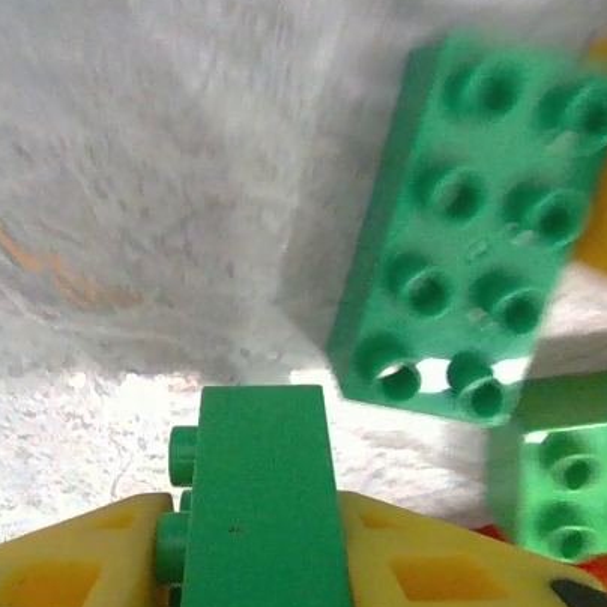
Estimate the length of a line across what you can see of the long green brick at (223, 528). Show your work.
Physical size ≈ 2.4 cm
Opposite edges: (158, 534), (340, 520)
Size in pixels = sqrt((340 - 158)^2 + (534 - 520)^2) = 183 px
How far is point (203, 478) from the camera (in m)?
0.079
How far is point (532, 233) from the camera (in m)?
0.093
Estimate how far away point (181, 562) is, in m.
0.075
